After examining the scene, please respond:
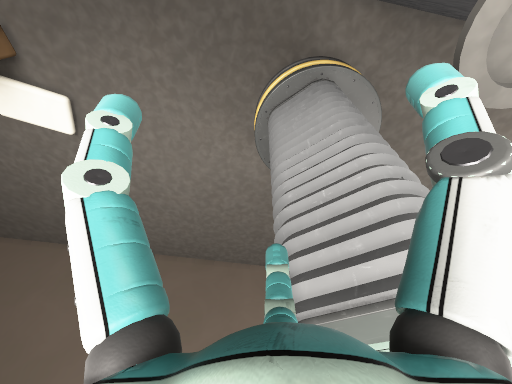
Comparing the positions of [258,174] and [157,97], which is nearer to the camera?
[157,97]

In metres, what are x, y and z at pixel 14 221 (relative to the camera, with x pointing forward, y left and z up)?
(1.796, 1.929, -0.236)

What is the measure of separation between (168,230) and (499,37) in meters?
1.924

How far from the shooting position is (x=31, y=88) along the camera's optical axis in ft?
3.560

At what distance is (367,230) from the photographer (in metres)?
0.340

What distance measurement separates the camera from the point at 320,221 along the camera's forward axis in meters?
0.413

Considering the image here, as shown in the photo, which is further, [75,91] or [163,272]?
[163,272]

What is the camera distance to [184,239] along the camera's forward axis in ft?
6.261

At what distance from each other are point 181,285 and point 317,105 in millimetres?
1785

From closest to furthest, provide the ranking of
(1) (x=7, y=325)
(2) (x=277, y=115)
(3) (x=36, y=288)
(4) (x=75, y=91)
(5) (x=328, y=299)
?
1. (5) (x=328, y=299)
2. (2) (x=277, y=115)
3. (4) (x=75, y=91)
4. (1) (x=7, y=325)
5. (3) (x=36, y=288)

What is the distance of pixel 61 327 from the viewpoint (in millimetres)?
1541

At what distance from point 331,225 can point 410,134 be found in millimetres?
1192

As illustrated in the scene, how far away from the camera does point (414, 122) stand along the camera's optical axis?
1.202m

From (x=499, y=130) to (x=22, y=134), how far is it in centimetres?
266.5

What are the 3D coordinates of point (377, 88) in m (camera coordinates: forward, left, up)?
(1.094, -0.591, 0.503)

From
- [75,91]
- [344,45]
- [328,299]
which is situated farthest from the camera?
[75,91]

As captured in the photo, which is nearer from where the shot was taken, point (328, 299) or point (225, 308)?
point (328, 299)

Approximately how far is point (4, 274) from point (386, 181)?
2.618 m

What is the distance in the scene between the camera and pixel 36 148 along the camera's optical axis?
1350 mm

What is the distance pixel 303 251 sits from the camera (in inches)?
15.29

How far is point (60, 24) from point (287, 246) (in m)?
1.313

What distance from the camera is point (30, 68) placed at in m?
1.064

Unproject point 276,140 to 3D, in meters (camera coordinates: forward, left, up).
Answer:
(0.736, -0.067, 0.168)
